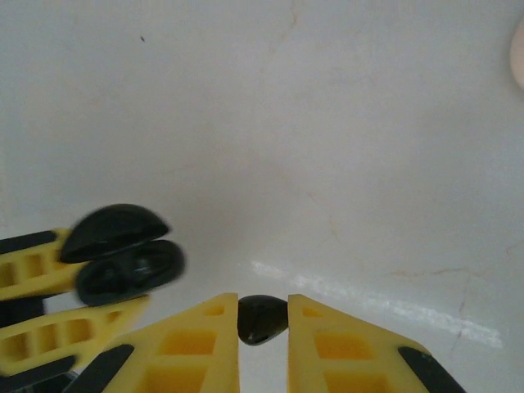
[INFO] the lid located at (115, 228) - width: 2.0 cm
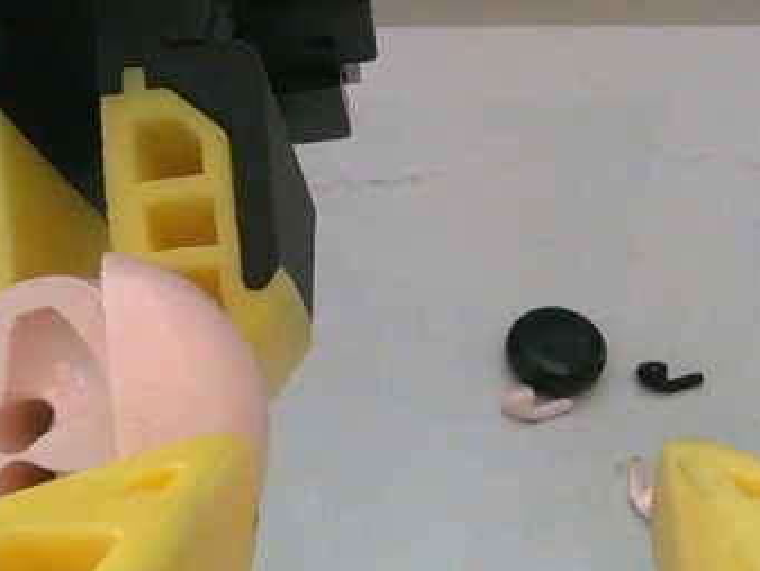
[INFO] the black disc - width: 4.8 cm
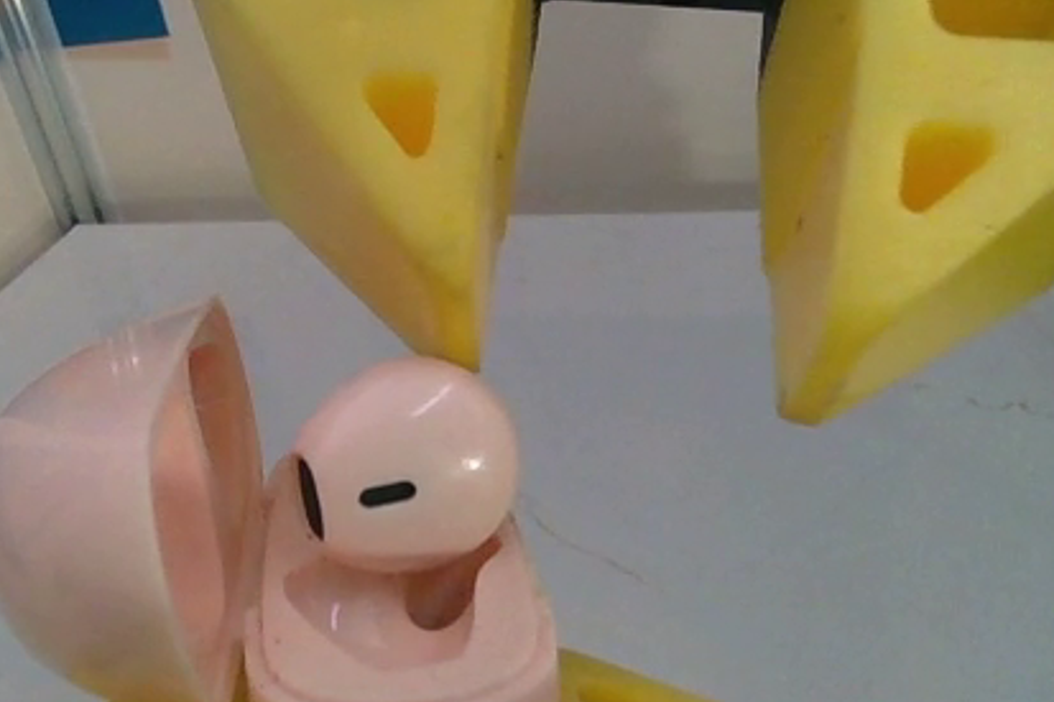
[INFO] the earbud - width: 1.5 cm
